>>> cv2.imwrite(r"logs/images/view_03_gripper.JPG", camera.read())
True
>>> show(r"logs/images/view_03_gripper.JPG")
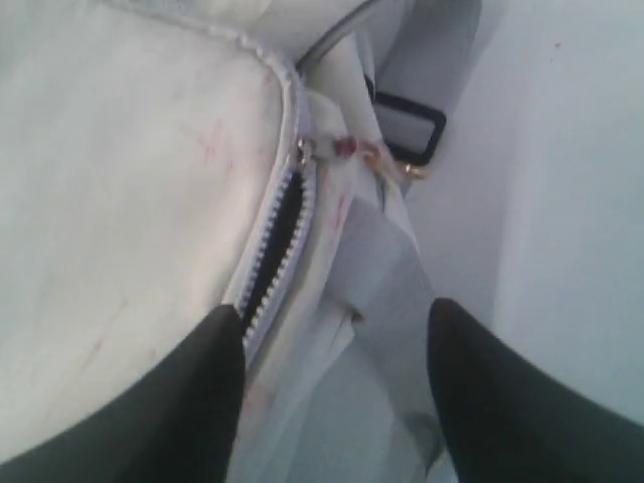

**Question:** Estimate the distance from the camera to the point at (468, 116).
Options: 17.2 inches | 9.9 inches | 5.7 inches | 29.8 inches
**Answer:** 9.9 inches

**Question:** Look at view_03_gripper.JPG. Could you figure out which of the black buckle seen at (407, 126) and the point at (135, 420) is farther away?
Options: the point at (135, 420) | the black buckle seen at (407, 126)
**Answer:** the black buckle seen at (407, 126)

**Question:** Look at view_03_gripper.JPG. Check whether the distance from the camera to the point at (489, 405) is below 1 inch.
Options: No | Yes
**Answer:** No

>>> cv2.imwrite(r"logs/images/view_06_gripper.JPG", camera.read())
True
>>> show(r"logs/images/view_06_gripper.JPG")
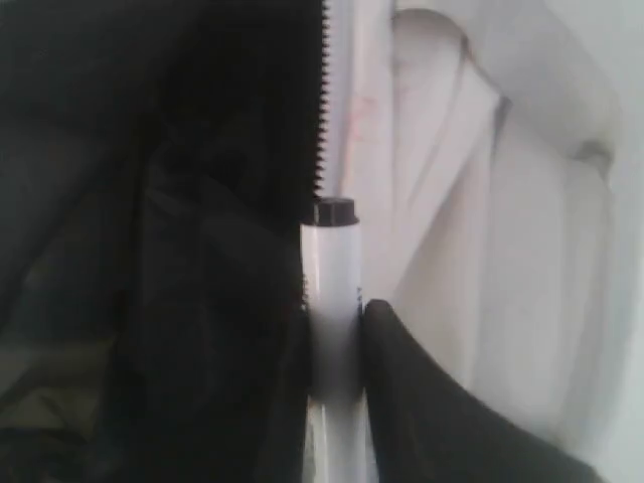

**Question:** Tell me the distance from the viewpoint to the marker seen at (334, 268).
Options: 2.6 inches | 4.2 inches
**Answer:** 4.2 inches

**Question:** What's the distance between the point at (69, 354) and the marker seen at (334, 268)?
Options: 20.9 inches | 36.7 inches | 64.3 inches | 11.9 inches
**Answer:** 11.9 inches

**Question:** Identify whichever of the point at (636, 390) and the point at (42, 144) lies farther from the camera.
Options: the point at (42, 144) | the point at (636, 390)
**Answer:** the point at (42, 144)

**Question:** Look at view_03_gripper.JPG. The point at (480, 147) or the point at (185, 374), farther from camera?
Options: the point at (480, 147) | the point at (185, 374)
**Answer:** the point at (480, 147)

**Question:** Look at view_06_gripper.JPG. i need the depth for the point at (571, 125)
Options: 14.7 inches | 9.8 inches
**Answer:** 9.8 inches

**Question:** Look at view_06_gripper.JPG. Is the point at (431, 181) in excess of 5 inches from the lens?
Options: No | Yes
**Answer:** Yes

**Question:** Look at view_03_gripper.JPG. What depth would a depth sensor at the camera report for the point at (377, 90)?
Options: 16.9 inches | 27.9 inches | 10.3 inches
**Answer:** 10.3 inches

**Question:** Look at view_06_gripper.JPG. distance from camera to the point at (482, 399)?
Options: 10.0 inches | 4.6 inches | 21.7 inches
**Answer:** 10.0 inches

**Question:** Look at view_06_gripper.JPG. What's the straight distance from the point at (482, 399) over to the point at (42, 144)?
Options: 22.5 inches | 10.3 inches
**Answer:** 10.3 inches

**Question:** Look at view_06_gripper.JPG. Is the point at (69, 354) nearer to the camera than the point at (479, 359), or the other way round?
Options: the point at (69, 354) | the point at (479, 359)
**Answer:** the point at (479, 359)

